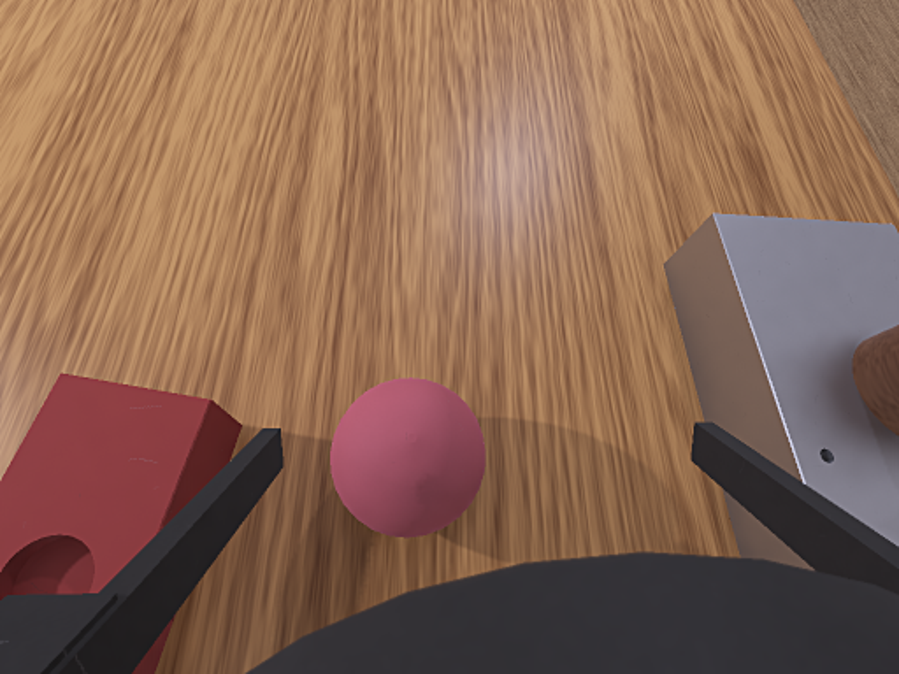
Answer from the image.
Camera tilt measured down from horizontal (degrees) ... 64
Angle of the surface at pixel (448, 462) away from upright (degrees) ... 60
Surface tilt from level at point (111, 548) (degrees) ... 0
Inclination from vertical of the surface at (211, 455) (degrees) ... 0
